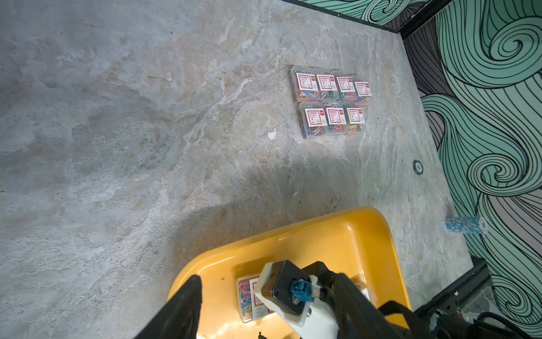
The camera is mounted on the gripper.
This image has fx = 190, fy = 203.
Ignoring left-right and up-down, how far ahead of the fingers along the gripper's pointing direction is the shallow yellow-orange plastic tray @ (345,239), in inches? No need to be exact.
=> approximately 8 inches
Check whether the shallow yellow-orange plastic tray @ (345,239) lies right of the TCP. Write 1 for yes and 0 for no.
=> 1
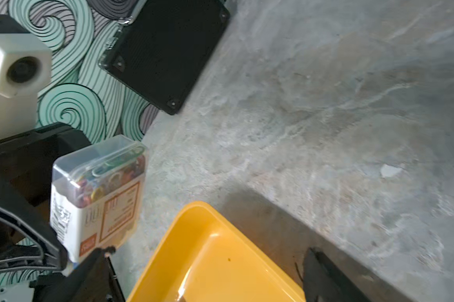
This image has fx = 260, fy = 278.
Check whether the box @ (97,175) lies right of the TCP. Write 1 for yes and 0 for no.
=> 0
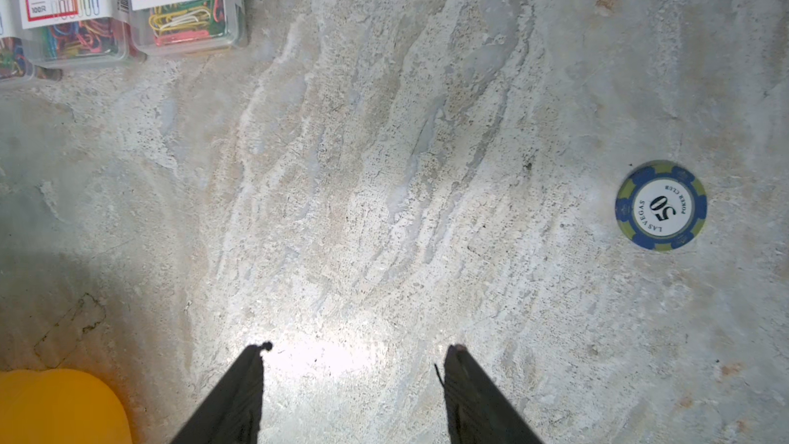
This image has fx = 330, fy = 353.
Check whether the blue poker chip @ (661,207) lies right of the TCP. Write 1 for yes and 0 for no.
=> 1
